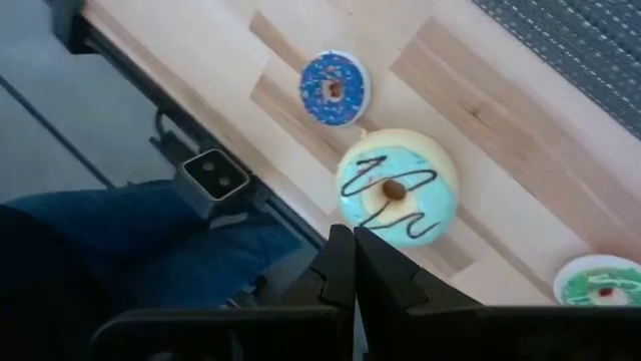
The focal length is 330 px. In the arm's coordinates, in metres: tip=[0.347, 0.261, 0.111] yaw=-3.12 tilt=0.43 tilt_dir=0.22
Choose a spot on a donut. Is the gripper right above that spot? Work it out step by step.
Donut: pixel (397, 179)
Spot straight below the gripper: (411, 147)
Offset right in the picture ~ -0.005 m
Offset up in the picture ~ -0.021 m
Picture right, in the arm's axes = (cos(yaw), sin(yaw)) = (cos(-3.12), sin(-3.12)) = (-1.000, -0.022)
Picture up, in the arm's axes = (-sin(yaw), cos(yaw)) = (0.022, -1.000)
Move = offset right * picture right + offset up * picture up = -0.005 * (-1.000, -0.022) + (-0.021) * (0.022, -1.000) = (0.005, 0.021) m
New position = tip + move = (0.347, 0.261) + (0.005, 0.021) = (0.352, 0.282) m
Distance to move = sqrt(0.005**2 + 0.021**2) = 0.022 m
Lined up (within 0.02 m)? 0.022 >= 0.02, so no
